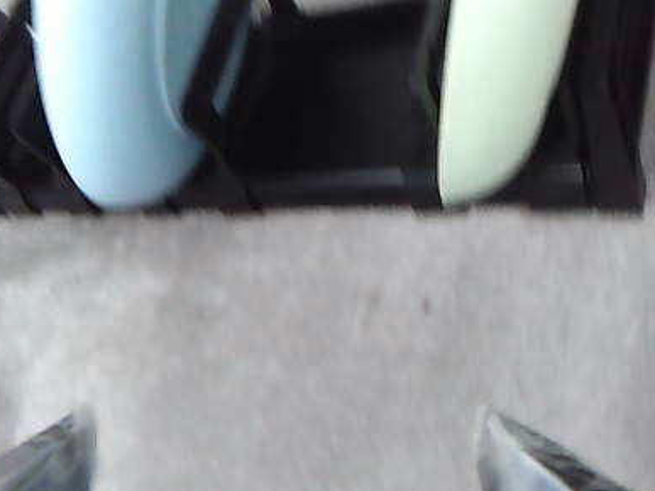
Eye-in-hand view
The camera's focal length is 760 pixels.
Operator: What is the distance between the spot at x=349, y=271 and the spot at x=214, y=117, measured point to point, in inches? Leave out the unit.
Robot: 3.7
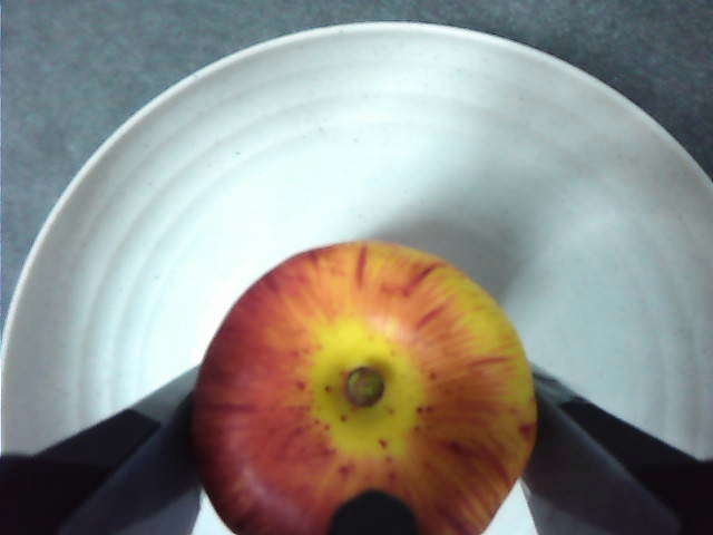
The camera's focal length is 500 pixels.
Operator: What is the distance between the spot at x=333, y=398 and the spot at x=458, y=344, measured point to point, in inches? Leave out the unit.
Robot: 0.9
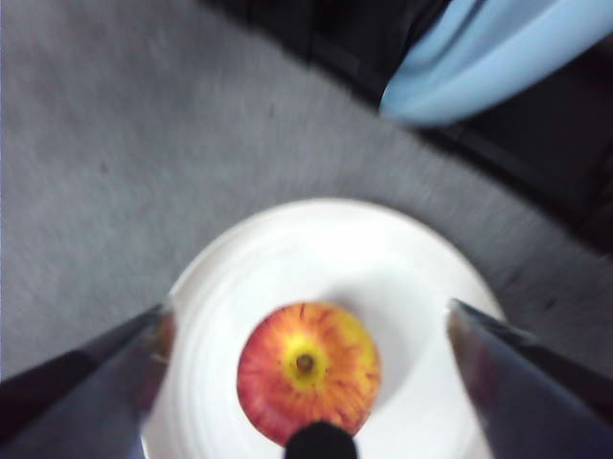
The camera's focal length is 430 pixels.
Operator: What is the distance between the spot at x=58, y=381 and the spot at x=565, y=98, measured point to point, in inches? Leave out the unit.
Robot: 12.7
